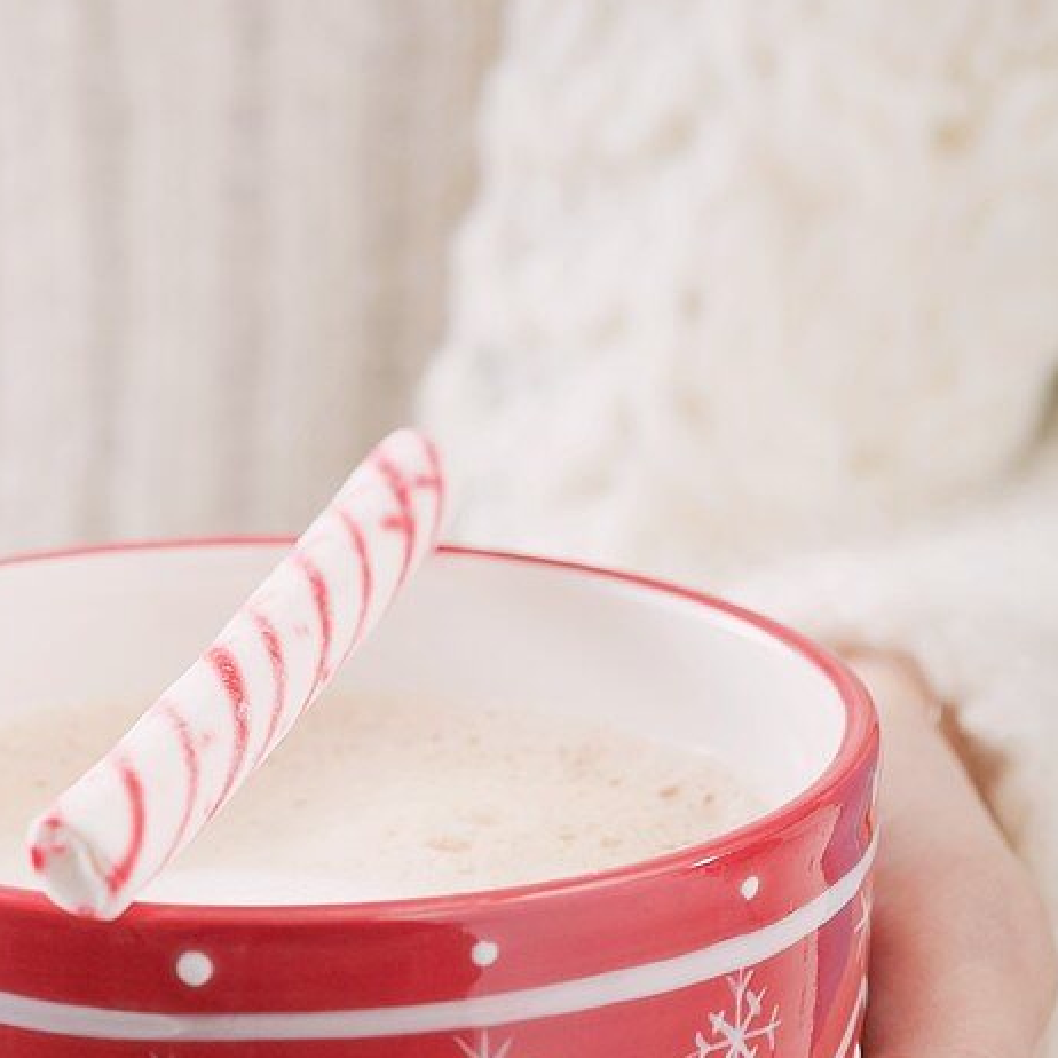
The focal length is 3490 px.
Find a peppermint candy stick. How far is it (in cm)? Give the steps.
Location: (241, 688)
Edges: (60, 903), (438, 454)
Apparent span = √((438 - 60)² + (903 - 454)²) = 587 px
Actual span ≈ 5.8 cm
Distance = focal length · actual span / apparent span = 3490 · 5.8 / 587 = 34.5 cm
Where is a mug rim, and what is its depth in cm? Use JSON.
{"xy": [262, 917], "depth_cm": 31.3}
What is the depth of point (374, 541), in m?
0.375
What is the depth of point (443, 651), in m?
0.420
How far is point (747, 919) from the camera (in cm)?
32.9
